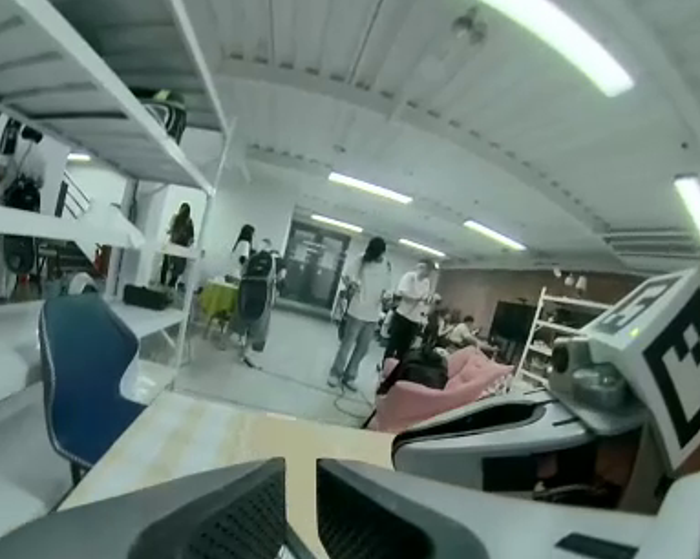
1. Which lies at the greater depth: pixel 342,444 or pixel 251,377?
pixel 251,377
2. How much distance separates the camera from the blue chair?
55 cm
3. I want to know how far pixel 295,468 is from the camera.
32 cm
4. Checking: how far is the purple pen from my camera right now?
no purple pen in this image
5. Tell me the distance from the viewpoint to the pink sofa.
149 cm
